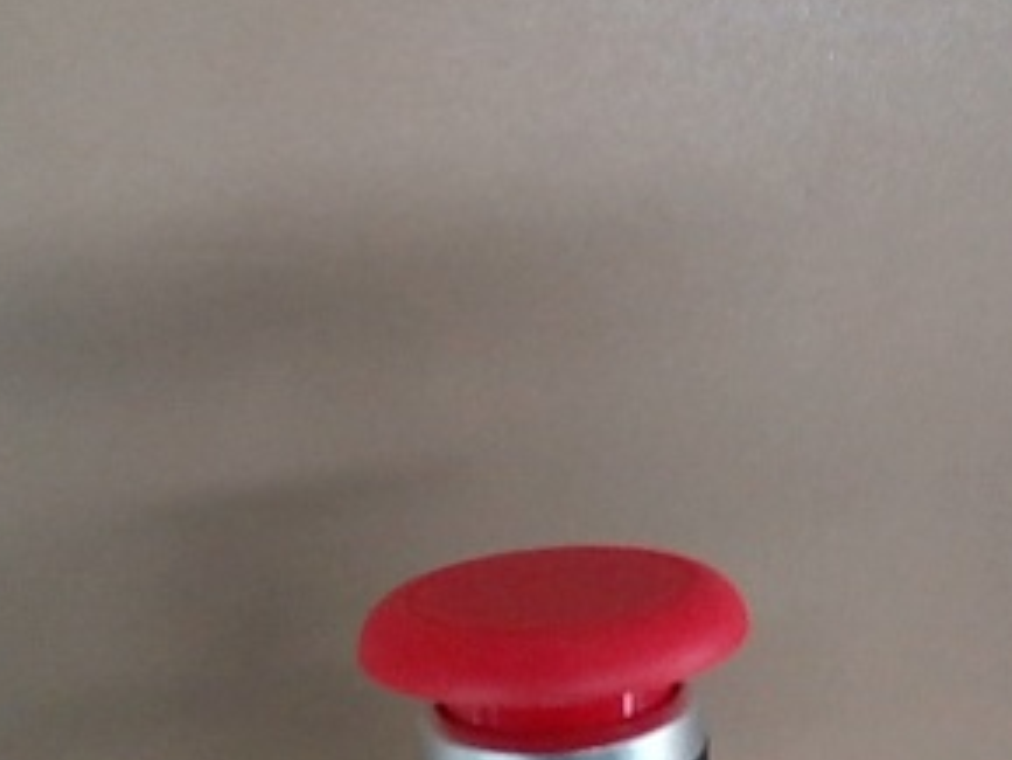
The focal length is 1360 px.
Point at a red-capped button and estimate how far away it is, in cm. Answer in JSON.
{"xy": [558, 646], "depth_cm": 12.8}
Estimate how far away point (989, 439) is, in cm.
29.0
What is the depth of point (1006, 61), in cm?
27.1
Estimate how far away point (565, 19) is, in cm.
26.3
